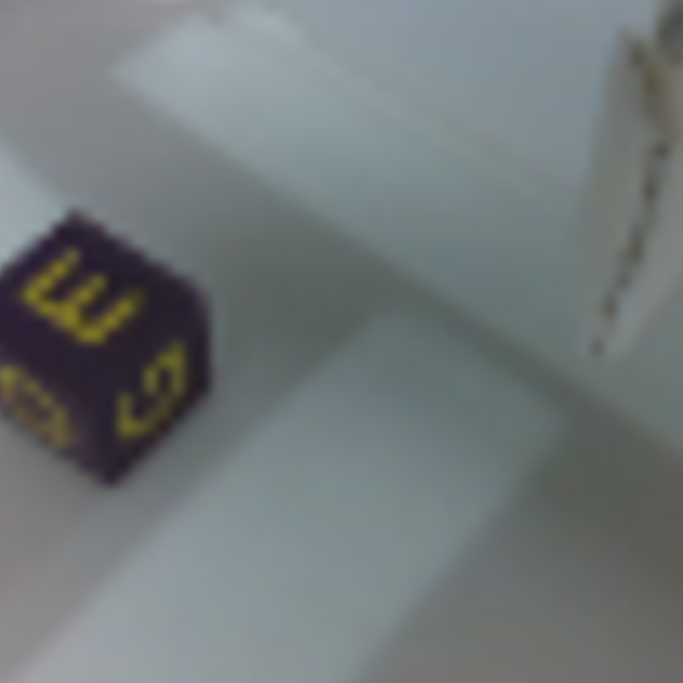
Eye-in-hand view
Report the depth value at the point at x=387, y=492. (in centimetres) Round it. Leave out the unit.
29

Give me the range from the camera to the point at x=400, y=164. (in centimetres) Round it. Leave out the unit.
34

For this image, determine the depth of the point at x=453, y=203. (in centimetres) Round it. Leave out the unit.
34

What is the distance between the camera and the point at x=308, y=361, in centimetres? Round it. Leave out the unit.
31

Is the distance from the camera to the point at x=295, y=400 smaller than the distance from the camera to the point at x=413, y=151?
Yep.

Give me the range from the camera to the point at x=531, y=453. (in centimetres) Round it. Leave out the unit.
29

